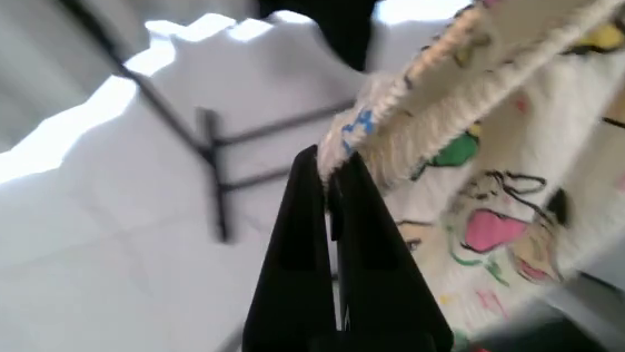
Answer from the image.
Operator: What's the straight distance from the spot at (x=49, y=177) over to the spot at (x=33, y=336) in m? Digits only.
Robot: 0.423
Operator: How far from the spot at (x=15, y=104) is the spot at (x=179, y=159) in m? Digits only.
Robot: 0.614
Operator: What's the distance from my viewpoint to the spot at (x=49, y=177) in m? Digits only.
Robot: 1.000
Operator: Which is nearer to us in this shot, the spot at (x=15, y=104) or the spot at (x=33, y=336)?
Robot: spot at (x=33, y=336)
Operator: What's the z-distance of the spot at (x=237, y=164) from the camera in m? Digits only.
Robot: 0.995
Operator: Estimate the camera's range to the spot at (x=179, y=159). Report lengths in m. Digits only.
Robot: 0.986
